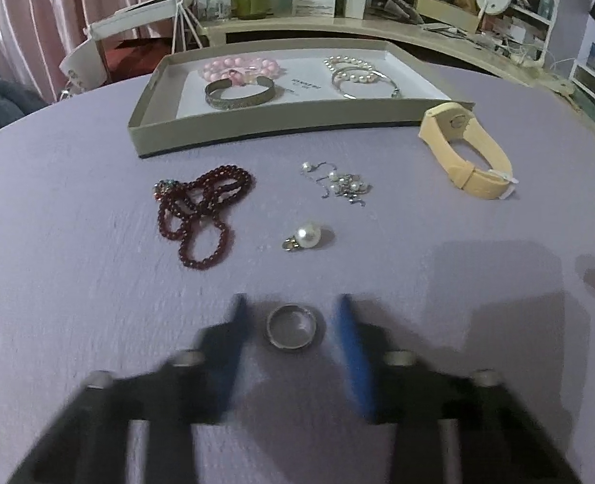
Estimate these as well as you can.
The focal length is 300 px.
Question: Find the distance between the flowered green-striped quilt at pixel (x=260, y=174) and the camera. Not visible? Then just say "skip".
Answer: skip

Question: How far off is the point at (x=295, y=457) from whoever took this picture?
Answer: 3.6in

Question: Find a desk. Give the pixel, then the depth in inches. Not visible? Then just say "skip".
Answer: (x=416, y=225), 6.4in

